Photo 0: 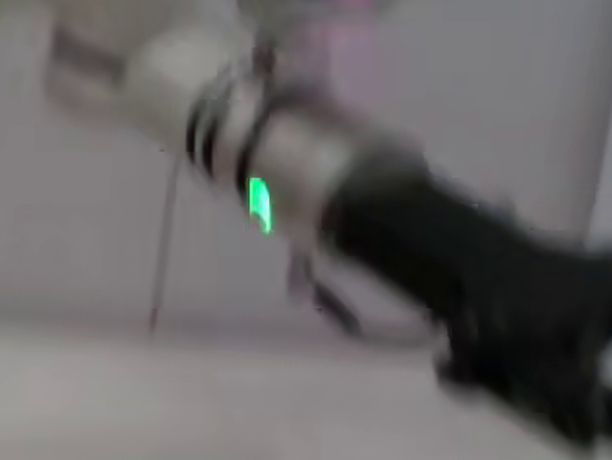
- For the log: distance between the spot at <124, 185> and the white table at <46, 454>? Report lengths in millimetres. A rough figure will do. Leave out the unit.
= 224
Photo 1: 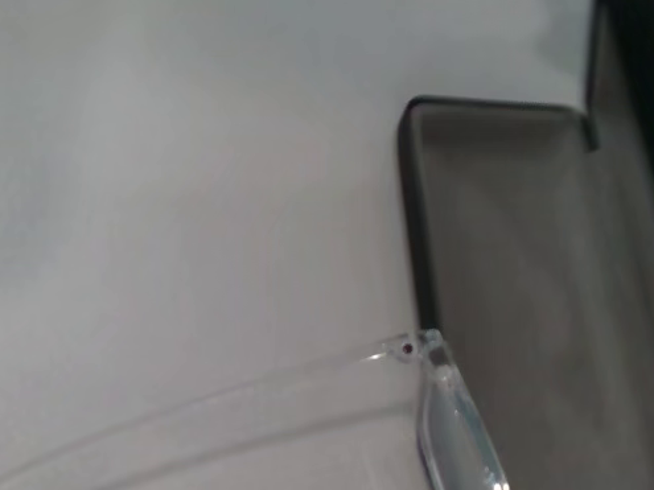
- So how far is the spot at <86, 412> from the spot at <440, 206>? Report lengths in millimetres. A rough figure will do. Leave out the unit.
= 146
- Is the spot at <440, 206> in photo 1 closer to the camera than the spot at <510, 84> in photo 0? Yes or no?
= Yes
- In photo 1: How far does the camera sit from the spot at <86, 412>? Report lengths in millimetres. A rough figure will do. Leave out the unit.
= 239
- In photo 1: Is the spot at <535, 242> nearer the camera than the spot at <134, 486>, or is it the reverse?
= spot at <134, 486>
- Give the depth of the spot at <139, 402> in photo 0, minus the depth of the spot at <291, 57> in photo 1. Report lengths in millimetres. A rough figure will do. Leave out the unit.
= 379
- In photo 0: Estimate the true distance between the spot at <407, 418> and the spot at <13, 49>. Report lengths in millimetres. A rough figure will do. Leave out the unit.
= 389
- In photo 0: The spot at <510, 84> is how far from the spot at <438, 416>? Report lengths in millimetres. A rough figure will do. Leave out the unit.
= 272
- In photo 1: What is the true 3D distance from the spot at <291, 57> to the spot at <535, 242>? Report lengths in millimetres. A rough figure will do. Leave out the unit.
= 118
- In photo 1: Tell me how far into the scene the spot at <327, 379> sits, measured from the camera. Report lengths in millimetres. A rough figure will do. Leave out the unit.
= 263
